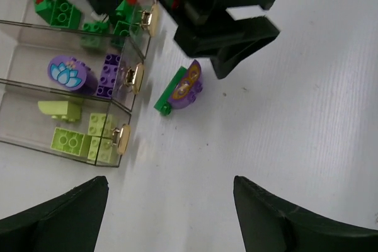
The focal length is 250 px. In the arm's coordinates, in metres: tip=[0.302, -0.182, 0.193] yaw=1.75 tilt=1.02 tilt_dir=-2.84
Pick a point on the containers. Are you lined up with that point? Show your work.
Containers: at (12, 82)
Spot straight below the gripper: (201, 182)
Error right in the picture ≈ -0.237 m
Error up in the picture ≈ 0.133 m
Picture right, in the arm's axes = (cos(yaw), sin(yaw)) = (cos(1.75), sin(1.75)) = (-0.178, 0.984)
Picture up, in the arm's axes = (-sin(yaw), cos(yaw)) = (-0.984, -0.178)
Move = error right × picture right + error up × picture up = -0.237 × (-0.178, 0.984) + 0.133 × (-0.984, -0.178) = (-0.089, -0.257) m
New position = tip + move = (0.302, -0.182) + (-0.089, -0.257) = (0.213, -0.439) m
Distance to move = √((-0.089)² + (-0.257)²) = 0.272 m
Lined up (within 0.02 m)? 0.272 ≥ 0.02, so no
